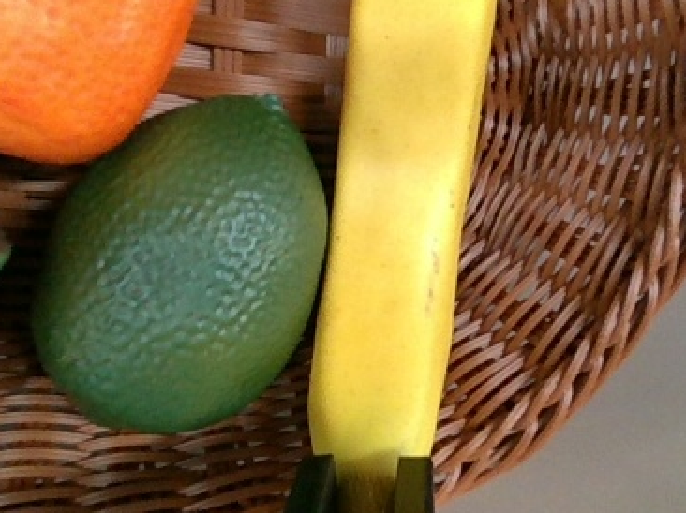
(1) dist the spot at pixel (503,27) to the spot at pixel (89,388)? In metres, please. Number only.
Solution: 0.151
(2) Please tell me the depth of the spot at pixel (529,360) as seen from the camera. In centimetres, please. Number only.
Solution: 20.0
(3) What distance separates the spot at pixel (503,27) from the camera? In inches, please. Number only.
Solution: 8.4
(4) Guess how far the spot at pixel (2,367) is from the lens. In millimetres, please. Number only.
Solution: 206
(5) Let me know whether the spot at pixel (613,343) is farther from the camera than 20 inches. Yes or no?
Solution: no
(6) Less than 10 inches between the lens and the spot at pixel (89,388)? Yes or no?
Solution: yes
